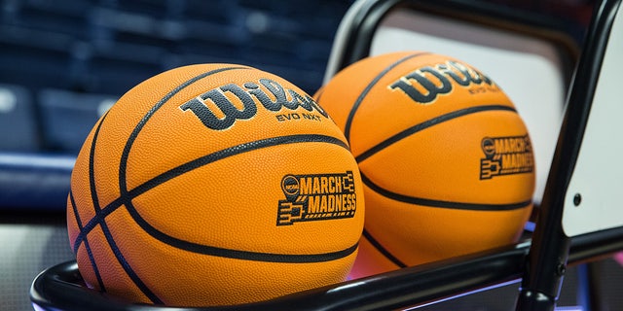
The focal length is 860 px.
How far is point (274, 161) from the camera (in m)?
0.70
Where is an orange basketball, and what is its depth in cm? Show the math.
Position in the image: (213, 192)
Opposite edges: (67, 204), (359, 181)
Span in pixels = sqrt((359 - 67)^2 + (204 - 181)^2) = 293 px
Actual span ≈ 23.8 cm
Depth = focal length * actual span / span in pixels = 860 * 23.8 / 293 = 69.9 cm
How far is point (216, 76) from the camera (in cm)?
75.0
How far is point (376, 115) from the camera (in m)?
0.86
